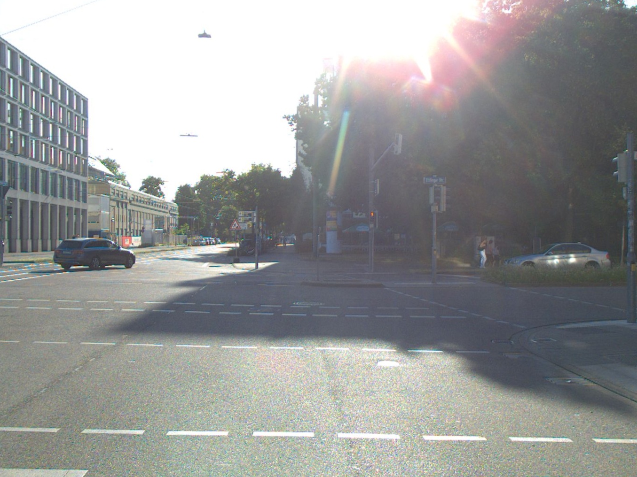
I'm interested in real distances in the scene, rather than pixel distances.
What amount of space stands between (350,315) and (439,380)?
7.49 meters

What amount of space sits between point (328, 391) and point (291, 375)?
1.03 meters

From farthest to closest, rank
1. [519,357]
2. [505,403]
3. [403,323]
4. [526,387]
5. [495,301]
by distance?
1. [495,301]
2. [403,323]
3. [519,357]
4. [526,387]
5. [505,403]

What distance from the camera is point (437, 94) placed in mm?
43814

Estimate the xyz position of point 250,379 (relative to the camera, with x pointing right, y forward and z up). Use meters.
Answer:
(-0.78, 8.69, -1.54)

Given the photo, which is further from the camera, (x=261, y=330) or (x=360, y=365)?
(x=261, y=330)

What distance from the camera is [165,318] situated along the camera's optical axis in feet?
48.6

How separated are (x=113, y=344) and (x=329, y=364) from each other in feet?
11.5

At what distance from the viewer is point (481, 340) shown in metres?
12.6

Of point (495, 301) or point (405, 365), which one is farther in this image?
point (495, 301)

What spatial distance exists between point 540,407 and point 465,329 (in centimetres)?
674

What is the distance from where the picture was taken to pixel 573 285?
79.5 ft

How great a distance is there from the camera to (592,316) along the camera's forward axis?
1651 cm

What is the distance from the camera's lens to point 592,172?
141ft

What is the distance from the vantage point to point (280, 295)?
21066mm

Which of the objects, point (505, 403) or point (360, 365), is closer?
point (505, 403)

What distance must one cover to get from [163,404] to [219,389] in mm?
900

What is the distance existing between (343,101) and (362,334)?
3690 centimetres

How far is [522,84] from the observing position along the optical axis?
141ft

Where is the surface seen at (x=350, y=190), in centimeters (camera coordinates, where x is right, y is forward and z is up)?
(193, 4604, 279)

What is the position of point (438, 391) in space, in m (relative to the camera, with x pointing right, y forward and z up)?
(1.29, 8.14, -1.57)

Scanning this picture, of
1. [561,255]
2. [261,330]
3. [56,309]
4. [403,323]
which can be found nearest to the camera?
[261,330]

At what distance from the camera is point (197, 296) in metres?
20.3
